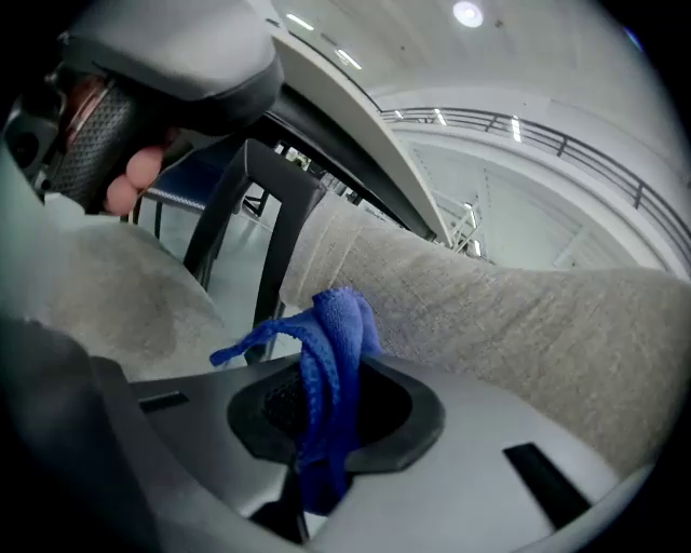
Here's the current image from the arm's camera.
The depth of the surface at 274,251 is 0.167 m.
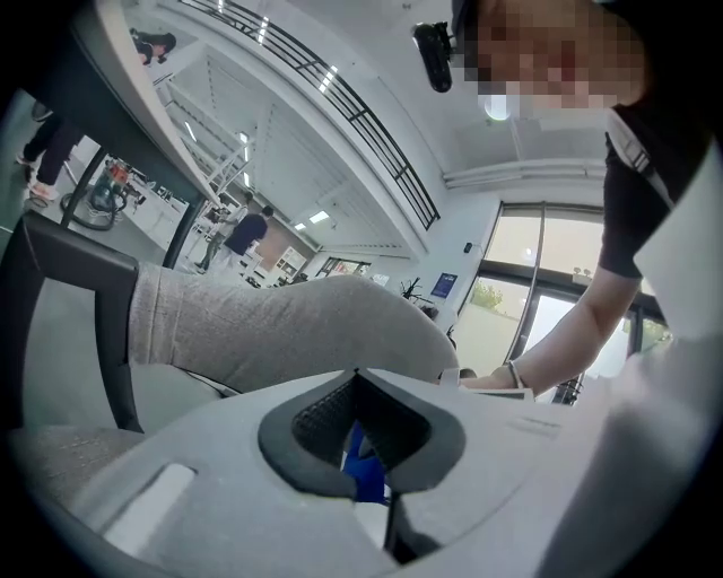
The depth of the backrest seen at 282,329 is 0.223 m.
